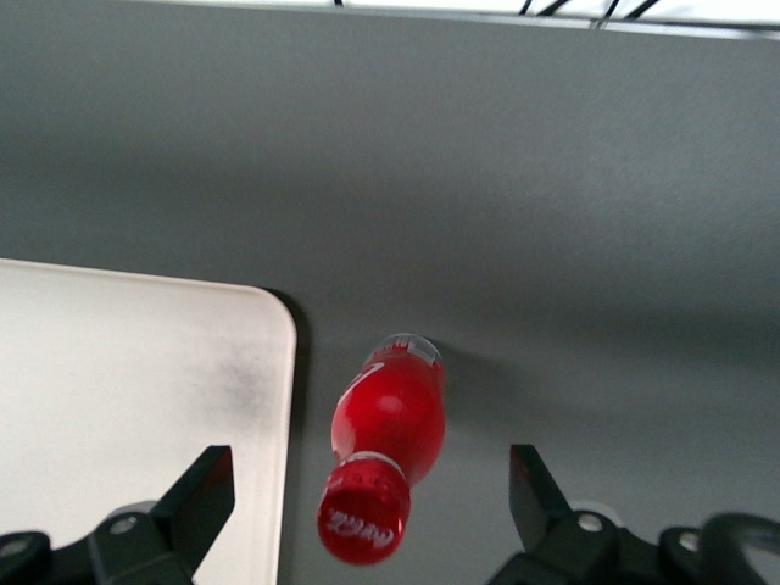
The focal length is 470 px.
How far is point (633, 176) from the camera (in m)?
0.30
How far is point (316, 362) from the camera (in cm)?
32.4
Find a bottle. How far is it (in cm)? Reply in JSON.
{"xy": [388, 417], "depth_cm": 18.4}
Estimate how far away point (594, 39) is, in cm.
29.5
